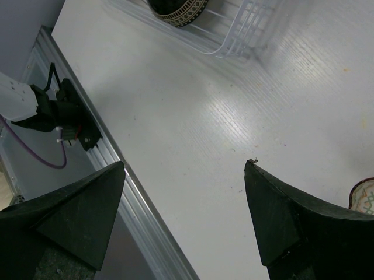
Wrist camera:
<question>Could you estimate how far the small scalloped patterned bowl near (363,197) is from the camera?
A: 85 millimetres
B: 496 millimetres
C: 153 millimetres
D: 276 millimetres</question>
<answer>D</answer>
<question>Which one is closer to the lens, the aluminium rail near (143,221) or the surface at (265,236), in this image?
A: the aluminium rail near (143,221)
B: the surface at (265,236)</question>
<answer>B</answer>
<question>Range to the surface at (176,157)?
A: 214 millimetres
B: 438 millimetres</question>
<answer>B</answer>
<question>Roughly how far is the aluminium rail near (143,221) from the small scalloped patterned bowl near (363,197) in the actual scene?
A: 398 millimetres
B: 237 millimetres</question>
<answer>A</answer>
